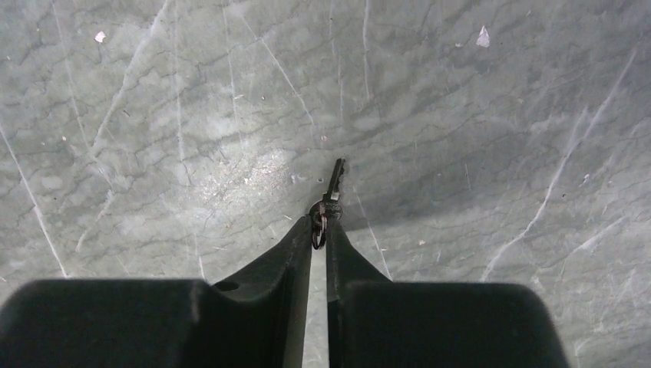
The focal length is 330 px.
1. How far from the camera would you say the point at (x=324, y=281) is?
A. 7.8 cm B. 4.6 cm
A
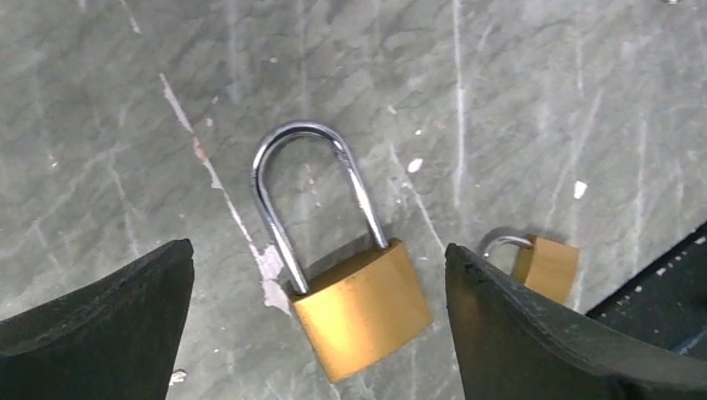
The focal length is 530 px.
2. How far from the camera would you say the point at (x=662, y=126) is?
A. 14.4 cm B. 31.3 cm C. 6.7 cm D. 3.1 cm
B
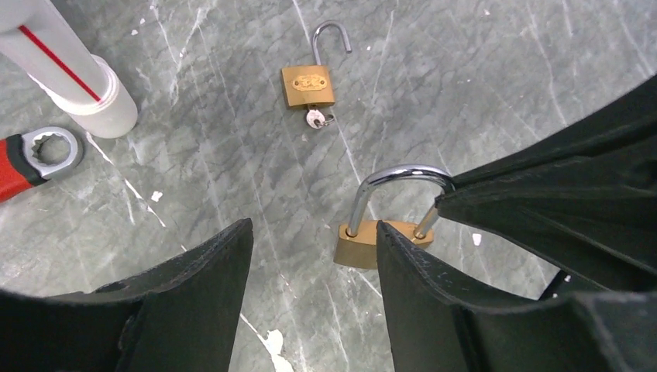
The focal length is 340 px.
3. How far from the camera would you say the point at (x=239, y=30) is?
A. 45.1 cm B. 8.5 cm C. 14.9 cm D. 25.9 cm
D
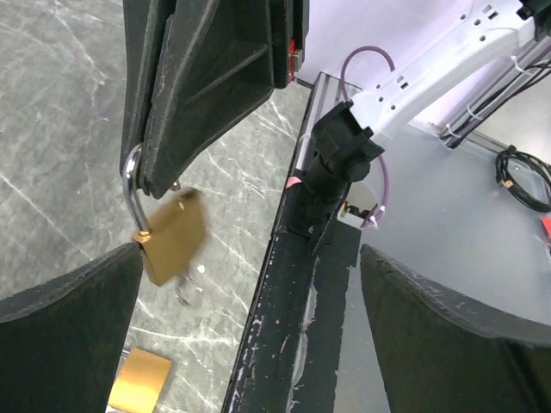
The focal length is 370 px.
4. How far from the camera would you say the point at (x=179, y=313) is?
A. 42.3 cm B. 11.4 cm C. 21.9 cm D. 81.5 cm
A
